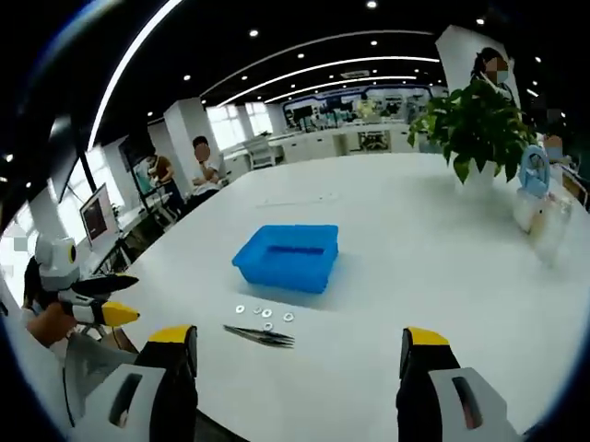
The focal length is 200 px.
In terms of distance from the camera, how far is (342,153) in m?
2.64

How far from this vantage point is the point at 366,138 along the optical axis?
12.072 feet

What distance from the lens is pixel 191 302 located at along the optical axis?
1.048 feet

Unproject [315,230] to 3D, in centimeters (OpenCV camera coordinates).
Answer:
(3.5, -0.8, 37.0)

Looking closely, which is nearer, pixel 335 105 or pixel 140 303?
pixel 140 303

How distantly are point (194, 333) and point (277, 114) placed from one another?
6228 millimetres

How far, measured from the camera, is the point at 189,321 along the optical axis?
280mm

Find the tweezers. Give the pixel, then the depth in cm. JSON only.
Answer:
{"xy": [260, 336], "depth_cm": 24.3}

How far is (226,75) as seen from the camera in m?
2.69

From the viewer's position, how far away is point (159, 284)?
38.8cm

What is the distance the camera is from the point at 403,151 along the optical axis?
6.821 ft

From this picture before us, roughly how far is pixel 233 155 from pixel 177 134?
1.44 meters

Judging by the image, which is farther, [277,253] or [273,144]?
[273,144]

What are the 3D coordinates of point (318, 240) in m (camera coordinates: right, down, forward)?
(0.040, 0.011, 0.372)

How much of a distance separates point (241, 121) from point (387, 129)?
13.990ft

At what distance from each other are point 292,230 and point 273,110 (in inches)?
234.11

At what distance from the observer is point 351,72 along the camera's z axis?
3.42m

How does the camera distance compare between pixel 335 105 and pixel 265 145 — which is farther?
pixel 335 105
